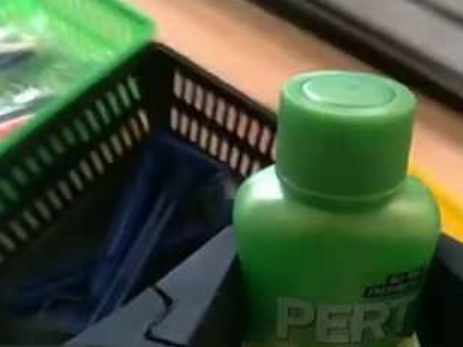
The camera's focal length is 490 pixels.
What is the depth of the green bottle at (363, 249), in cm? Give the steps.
Actual size: about 3.3 cm
Edges: (239, 249), (435, 249)
Size in pixels = 435 - 239 = 196 px
Depth = focal length * actual size / size in pixels = 490 * 3.3 / 196 = 8.2 cm
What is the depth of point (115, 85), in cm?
23.3
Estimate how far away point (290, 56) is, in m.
0.325
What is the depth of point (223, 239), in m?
0.095
